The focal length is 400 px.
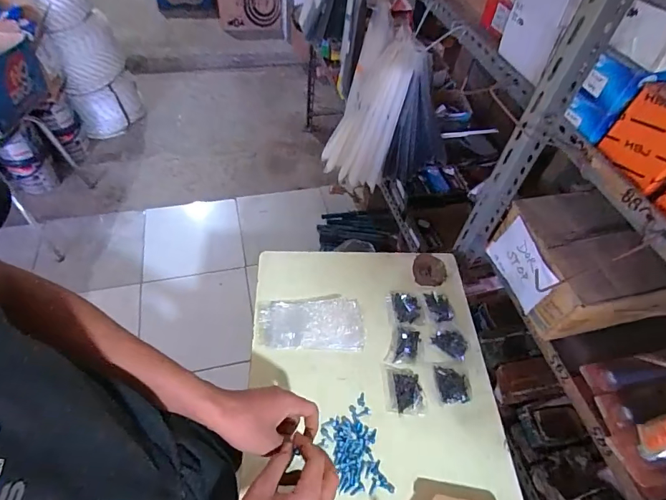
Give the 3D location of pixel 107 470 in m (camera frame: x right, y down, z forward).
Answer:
(-0.146, 0.143, 0.262)

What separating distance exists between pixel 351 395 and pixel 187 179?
165.4 centimetres

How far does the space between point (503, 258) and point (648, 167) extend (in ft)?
0.89

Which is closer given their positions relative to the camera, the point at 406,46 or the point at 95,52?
the point at 406,46

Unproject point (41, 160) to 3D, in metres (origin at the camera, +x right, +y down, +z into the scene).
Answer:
(-1.248, -0.385, 1.731)

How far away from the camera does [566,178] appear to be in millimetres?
1129

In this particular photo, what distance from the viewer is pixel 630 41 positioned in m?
0.49

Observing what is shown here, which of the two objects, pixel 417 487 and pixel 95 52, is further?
pixel 95 52

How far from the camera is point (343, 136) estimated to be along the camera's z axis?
42.10 inches

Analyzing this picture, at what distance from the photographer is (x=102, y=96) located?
6.466ft

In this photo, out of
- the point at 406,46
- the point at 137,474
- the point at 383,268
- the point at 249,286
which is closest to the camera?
the point at 137,474

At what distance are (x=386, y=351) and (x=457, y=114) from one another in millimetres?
989

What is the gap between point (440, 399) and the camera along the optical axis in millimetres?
656

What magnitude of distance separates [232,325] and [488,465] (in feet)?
3.98

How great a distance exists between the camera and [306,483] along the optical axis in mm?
410

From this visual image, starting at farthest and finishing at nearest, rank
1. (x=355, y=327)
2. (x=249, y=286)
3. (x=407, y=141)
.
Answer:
(x=249, y=286) → (x=407, y=141) → (x=355, y=327)

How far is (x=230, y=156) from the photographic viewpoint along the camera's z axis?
2.10m

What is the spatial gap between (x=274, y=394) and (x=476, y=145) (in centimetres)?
109.7

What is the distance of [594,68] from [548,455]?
2.222 feet

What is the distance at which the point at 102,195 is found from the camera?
1.87 metres

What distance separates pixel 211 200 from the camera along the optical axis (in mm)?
1922

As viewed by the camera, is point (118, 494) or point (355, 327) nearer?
point (118, 494)

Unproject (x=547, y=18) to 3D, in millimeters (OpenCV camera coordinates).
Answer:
(310, -333, 583)
